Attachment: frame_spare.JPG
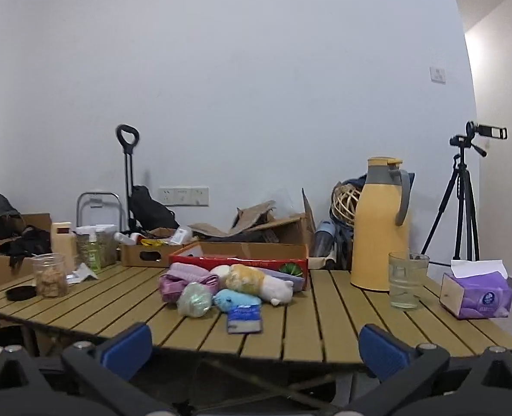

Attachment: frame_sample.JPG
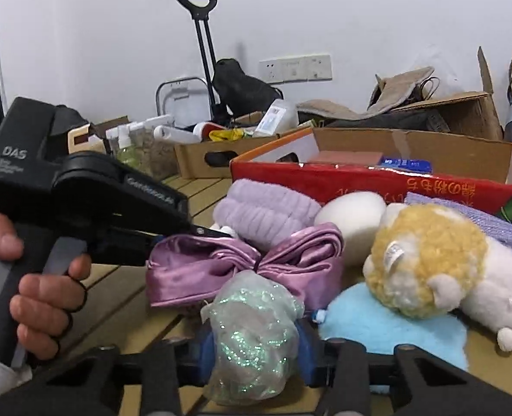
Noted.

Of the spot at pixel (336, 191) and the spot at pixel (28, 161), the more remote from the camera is the spot at pixel (336, 191).
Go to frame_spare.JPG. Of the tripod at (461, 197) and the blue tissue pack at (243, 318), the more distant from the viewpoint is the tripod.
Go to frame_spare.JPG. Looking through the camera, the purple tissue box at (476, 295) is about 0.479m away.
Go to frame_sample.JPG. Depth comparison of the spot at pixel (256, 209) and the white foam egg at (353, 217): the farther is the spot at pixel (256, 209).
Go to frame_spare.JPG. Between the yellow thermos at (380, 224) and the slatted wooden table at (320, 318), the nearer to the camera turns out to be the slatted wooden table.
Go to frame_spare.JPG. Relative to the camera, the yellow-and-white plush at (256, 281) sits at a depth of 0.599m.
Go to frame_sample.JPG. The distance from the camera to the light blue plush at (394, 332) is 0.132m.
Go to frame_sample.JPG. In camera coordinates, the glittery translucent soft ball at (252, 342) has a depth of 0.113m.
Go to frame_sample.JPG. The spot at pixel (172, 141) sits 0.536m from the camera.
